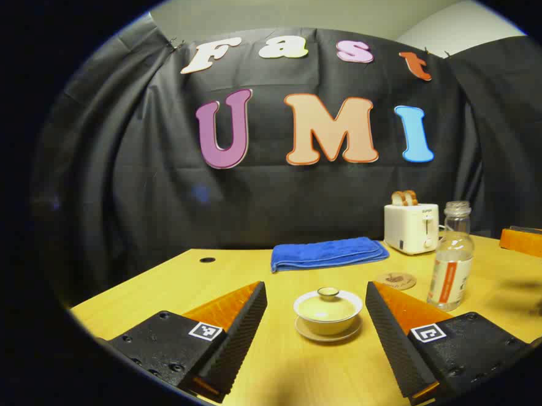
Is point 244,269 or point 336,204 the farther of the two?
point 336,204

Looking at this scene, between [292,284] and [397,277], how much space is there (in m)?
0.230

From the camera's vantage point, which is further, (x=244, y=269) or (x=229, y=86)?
(x=229, y=86)

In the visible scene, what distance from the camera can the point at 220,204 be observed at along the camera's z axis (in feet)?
2.347

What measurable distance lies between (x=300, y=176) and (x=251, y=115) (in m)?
0.322

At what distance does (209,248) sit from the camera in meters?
0.733

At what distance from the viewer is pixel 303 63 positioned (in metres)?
0.635

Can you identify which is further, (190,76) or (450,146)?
(190,76)

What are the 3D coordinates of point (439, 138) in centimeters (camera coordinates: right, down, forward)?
(69.8, -32.6, 56.1)

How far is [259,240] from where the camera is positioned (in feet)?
2.312

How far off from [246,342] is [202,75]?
3.318 ft

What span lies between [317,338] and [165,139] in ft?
2.801

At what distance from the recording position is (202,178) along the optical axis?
712 millimetres

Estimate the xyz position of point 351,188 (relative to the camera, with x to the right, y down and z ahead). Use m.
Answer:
(0.280, -0.059, 0.643)

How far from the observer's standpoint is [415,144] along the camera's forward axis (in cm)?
58.9

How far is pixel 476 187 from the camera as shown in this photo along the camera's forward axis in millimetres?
520

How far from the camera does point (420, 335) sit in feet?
0.150

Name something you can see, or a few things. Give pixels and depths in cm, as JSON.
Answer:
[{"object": "lidded teacup", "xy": [328, 312], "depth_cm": 18.1}]
